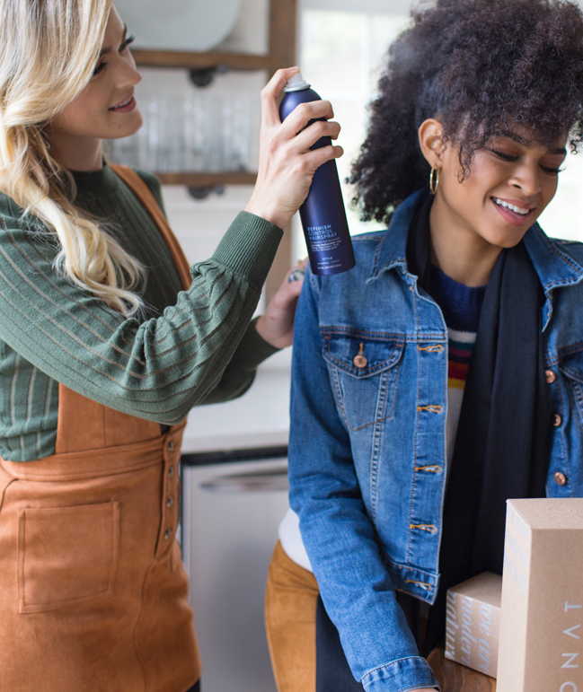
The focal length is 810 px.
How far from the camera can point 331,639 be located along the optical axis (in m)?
1.18

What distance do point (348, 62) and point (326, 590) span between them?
6.22 feet

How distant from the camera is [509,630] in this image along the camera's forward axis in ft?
2.77

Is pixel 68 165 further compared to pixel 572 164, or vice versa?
pixel 572 164

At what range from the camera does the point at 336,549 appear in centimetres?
116

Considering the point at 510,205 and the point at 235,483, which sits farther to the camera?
the point at 235,483

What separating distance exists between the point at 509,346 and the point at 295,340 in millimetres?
332

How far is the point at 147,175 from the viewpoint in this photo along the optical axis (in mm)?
1504

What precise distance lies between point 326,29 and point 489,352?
1.70 meters

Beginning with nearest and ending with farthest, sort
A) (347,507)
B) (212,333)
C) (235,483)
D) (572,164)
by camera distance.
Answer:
(212,333)
(347,507)
(235,483)
(572,164)

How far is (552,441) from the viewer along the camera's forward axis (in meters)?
1.19

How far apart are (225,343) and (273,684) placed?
1.27 m

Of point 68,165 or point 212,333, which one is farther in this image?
point 68,165

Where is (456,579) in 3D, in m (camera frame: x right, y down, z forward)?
(0.24, 0.35, 1.20)

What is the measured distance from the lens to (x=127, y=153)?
7.54 feet

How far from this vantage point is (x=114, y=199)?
1.31 metres

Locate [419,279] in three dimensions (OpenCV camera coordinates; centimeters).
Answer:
(19, -10, 122)

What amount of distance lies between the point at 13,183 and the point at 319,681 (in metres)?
0.82

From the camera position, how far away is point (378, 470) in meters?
1.21

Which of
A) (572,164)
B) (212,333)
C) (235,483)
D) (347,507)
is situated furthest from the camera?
(572,164)

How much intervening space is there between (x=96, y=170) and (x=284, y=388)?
1258 mm

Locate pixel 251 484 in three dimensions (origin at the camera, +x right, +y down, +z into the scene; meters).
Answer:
(-0.10, 0.33, 1.95)

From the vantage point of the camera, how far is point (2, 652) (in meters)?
1.14
